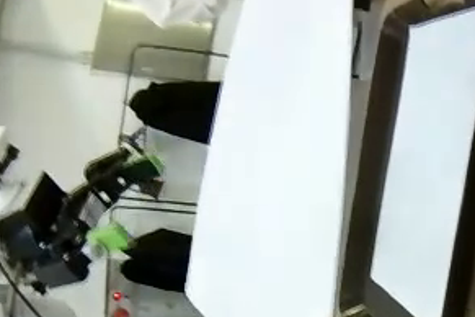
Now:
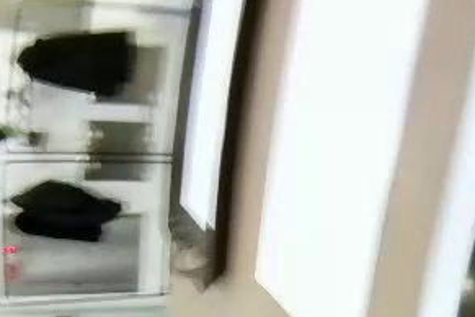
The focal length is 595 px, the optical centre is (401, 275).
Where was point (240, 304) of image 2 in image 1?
out of view
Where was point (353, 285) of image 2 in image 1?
out of view
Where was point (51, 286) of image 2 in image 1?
out of view
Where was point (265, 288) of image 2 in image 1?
out of view
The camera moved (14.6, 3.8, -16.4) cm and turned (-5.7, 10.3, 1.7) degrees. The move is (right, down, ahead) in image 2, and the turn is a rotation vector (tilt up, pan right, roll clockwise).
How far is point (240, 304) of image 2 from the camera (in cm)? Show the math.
In image 1: out of view, so can't triangulate
Estimated depth: about 61.6 cm
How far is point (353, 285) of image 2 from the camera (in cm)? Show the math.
In image 1: out of view, so can't triangulate
Estimated depth: about 39.0 cm
